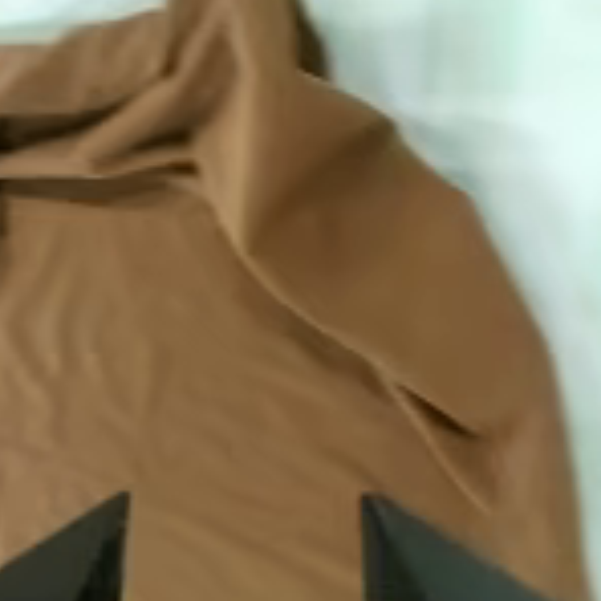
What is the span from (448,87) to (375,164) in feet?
0.12

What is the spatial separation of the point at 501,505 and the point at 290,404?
0.323 ft

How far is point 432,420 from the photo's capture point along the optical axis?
1.175 ft

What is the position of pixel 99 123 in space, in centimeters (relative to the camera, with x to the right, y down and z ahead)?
(-9.1, -8.0, 42.1)

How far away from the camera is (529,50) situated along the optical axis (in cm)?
32.9

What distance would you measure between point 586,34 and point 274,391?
18.6 centimetres

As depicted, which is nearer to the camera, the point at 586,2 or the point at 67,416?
the point at 586,2

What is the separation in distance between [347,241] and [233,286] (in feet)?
0.25

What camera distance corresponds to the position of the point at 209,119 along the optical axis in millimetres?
387

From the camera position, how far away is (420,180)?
1.164 ft

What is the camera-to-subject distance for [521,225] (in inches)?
13.37

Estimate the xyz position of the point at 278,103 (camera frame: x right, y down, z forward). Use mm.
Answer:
(-8, -72, 346)

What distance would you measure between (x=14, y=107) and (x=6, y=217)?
0.212 ft

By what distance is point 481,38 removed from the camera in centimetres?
33.8

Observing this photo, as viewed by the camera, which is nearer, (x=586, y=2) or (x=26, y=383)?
(x=586, y=2)

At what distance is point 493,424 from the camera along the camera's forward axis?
34.6 centimetres

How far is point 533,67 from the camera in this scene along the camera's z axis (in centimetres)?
33.0

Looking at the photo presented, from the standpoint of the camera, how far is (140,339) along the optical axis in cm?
43.2

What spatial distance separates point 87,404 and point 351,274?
0.528 ft

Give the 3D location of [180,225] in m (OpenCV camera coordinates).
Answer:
(-0.055, -0.034, 0.424)
